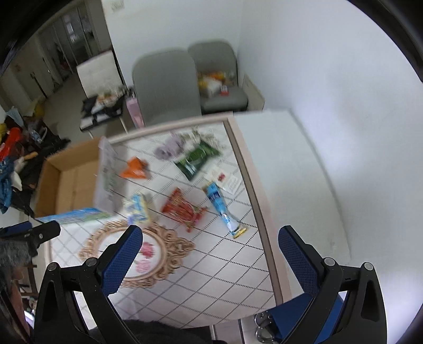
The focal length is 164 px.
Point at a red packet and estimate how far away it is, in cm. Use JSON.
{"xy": [183, 208], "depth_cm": 43.6}
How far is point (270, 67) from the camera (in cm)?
72.9
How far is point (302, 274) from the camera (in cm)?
7.4
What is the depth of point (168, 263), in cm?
39.6
